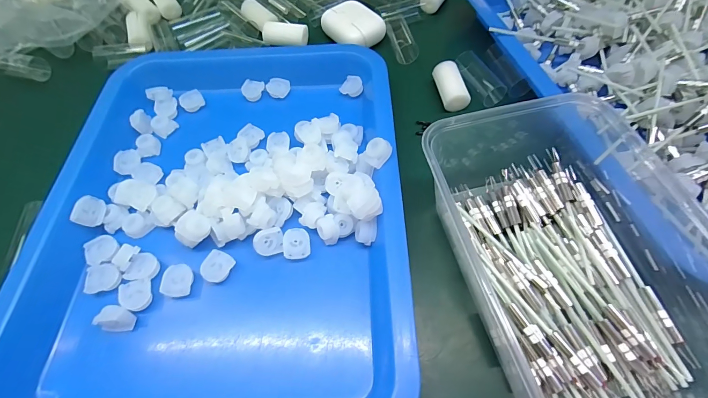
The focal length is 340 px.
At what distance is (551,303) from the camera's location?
7.36 inches

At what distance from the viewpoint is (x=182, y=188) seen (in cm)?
23.3

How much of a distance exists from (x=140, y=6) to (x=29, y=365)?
1.121 ft

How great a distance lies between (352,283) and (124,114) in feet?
0.728

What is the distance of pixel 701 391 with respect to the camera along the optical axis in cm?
16.3

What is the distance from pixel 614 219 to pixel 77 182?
342 millimetres

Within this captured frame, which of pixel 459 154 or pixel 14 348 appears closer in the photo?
pixel 14 348

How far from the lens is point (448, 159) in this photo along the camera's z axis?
0.261 meters

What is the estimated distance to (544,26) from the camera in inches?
12.22

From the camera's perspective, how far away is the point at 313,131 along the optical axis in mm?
253

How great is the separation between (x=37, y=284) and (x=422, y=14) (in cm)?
38.0

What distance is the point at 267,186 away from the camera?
0.223 m

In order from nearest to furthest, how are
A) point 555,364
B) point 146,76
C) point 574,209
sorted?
point 555,364 → point 574,209 → point 146,76

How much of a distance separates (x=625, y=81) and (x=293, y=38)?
0.910 feet

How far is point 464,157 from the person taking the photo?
25.9cm

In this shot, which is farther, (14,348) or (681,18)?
(681,18)

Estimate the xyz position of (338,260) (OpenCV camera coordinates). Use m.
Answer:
(-0.010, 0.040, 0.220)

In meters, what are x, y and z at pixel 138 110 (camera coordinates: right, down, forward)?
(-0.173, -0.071, 0.275)

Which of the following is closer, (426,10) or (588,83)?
(588,83)

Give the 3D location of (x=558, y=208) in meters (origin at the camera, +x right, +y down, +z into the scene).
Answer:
(0.129, 0.006, 0.217)

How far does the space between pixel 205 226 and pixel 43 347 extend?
10.7cm

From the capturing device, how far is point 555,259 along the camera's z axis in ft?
0.650

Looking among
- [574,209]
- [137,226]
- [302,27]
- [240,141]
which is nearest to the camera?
[574,209]
